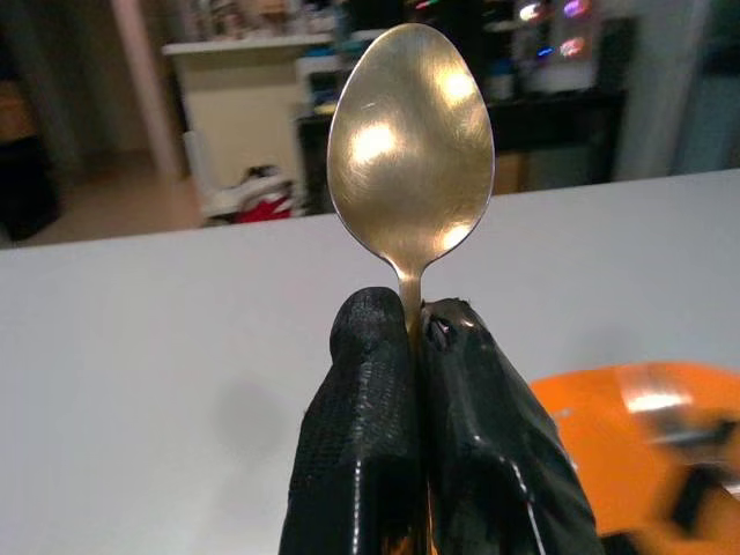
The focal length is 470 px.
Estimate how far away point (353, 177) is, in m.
0.116
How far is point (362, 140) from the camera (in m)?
0.116
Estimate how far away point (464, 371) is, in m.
0.069
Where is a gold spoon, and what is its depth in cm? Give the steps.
Position in the image: (409, 164)
Endpoints: (328, 142), (480, 217)
Span in the image = sqrt((480 - 328)**2 + (217 - 142)**2) = 169 px
Physical span ~ 4.2 cm
Depth = focal length * physical span / span in the image = 470 * 4.2 / 169 = 11.7 cm
